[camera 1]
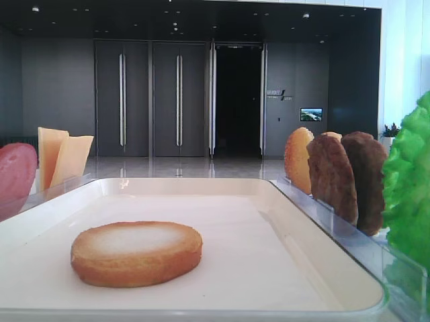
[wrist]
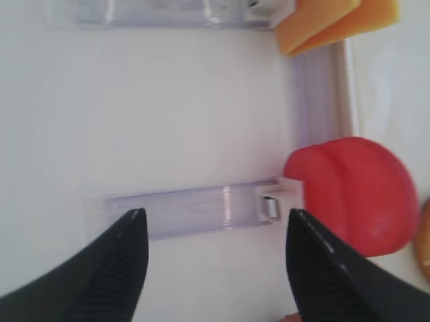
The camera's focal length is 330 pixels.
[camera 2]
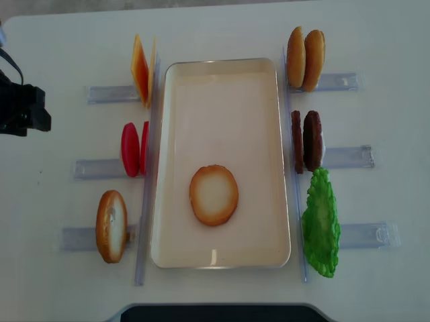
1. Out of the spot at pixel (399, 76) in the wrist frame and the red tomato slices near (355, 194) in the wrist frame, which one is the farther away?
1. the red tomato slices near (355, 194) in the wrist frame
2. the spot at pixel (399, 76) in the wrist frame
2. the spot at pixel (399, 76) in the wrist frame
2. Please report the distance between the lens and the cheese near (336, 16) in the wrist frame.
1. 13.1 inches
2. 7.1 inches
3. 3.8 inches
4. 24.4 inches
2. 7.1 inches
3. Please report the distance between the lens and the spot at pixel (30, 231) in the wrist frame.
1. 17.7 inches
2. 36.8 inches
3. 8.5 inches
3. 8.5 inches
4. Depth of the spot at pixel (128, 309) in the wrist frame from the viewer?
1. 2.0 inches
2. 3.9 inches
2. 3.9 inches
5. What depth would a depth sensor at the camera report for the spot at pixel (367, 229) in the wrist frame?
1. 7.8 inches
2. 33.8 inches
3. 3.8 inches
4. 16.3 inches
1. 7.8 inches
